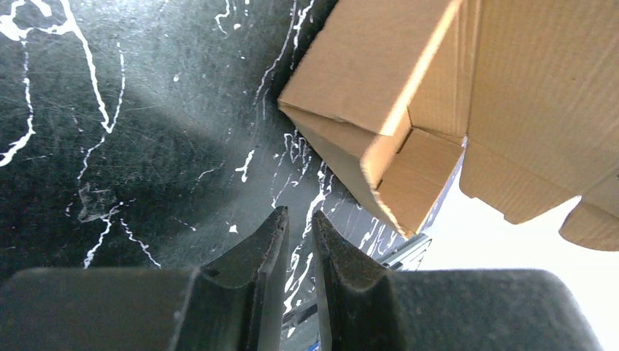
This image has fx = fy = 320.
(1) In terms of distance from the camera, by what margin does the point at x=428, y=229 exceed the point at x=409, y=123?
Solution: 43.8 cm.
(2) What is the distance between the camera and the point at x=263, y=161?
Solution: 15.7 cm.
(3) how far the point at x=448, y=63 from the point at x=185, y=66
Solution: 14.8 cm.
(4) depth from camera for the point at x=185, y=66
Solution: 10.5 cm.
